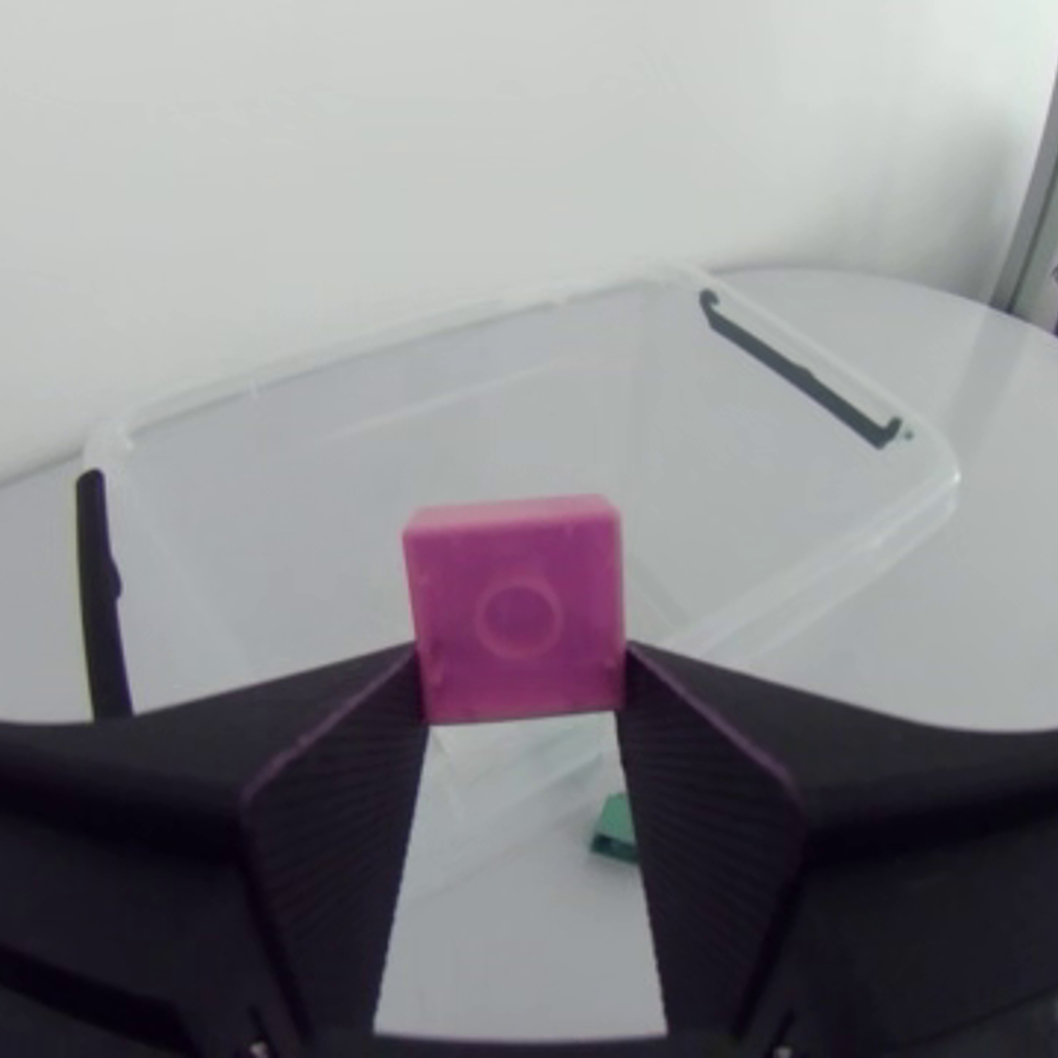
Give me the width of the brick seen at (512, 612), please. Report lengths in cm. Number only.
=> 3.1
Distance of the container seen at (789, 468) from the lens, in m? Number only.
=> 0.297
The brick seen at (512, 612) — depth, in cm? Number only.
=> 9.7
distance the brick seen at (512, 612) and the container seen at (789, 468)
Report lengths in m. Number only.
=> 0.239
